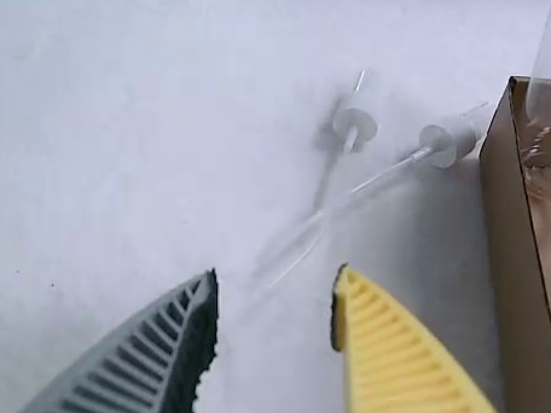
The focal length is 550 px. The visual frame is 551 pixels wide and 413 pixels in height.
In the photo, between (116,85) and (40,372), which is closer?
(40,372)

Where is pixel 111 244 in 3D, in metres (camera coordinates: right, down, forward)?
(-0.070, 0.016, 0.232)

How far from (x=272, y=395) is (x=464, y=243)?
4.17 inches

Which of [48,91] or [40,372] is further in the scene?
[48,91]

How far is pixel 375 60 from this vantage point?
0.304 meters

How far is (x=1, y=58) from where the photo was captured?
288 millimetres

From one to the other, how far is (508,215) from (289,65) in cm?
14.1

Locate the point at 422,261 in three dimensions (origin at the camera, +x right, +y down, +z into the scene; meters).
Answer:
(0.062, 0.023, 0.239)

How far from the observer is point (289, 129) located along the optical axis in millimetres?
274

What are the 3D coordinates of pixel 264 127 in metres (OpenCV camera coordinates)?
(-0.006, -0.040, 0.273)

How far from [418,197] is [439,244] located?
2.4 centimetres

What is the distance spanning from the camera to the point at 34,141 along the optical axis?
0.847ft

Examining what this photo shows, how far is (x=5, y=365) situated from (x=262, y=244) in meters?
0.109

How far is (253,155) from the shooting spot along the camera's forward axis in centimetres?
26.3

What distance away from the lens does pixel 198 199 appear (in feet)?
0.810

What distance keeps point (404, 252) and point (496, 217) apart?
39mm

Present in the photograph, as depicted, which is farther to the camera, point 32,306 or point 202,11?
point 202,11

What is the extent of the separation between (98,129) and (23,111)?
0.041m

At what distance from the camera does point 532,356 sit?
18.4cm

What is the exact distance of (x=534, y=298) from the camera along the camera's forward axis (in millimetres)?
185

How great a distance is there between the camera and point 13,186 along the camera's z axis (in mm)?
243
